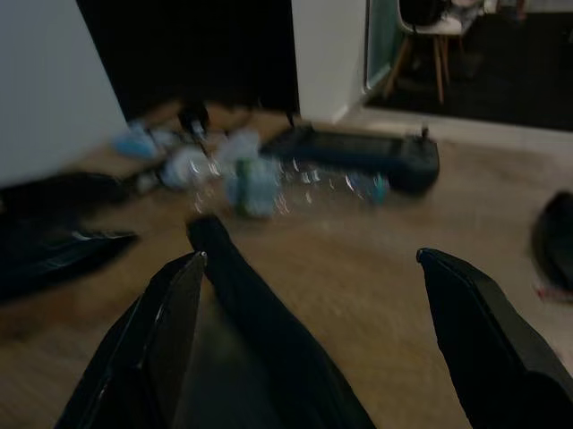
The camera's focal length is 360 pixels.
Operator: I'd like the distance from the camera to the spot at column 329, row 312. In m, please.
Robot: 0.287m.
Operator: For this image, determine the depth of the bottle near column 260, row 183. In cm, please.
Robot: 36.2cm, roughly.
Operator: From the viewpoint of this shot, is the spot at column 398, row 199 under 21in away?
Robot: Yes
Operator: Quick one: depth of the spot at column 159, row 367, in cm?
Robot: The spot at column 159, row 367 sits about 7.2cm away.
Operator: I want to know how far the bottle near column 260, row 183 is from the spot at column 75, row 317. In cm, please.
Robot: That's roughly 19.9cm.
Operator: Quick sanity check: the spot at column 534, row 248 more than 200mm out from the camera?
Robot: Yes
